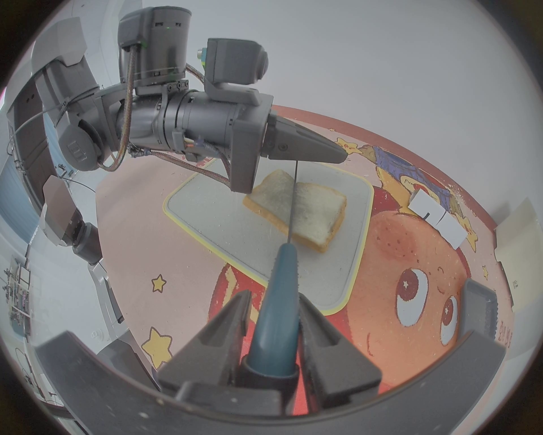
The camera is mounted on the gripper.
Judging by eye, the knife @ (x=292, y=198) is 159 mm from the camera.
The distance from the camera to the point at (x=356, y=245) exceeds that to the point at (x=185, y=111) by 60 mm.
Measured from the camera, the point at (x=179, y=275) sits behind the point at (x=176, y=315) by 23 mm.
The z-distance from the camera to the point at (x=390, y=264) is 131 mm.
Taking depth into account, the point at (x=179, y=275) and the point at (x=356, y=245) are 191 mm apart.
